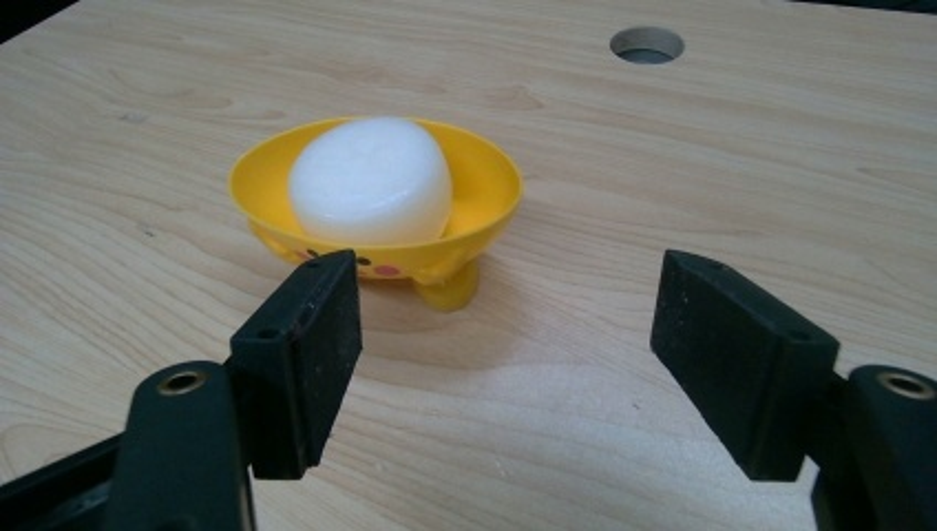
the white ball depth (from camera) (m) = 0.187
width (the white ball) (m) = 0.063
